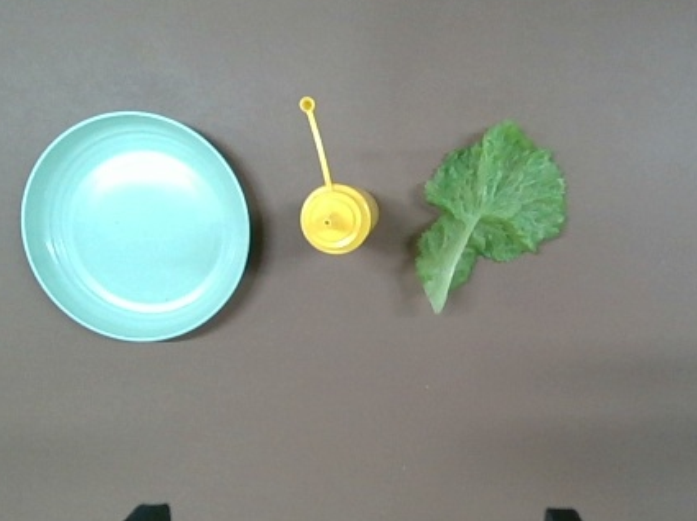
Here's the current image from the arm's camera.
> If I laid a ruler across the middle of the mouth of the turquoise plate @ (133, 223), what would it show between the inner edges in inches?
Around 7.3 in
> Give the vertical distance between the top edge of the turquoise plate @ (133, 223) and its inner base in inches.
Around 0.8 in
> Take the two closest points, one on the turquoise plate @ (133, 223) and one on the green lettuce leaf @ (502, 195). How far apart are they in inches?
Around 5.7 in
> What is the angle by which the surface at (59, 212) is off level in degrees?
Around 24 degrees
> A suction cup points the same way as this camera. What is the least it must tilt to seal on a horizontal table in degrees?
Around 8 degrees
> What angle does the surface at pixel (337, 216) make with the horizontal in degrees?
Around 8 degrees
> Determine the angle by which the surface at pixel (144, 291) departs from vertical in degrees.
Around 87 degrees
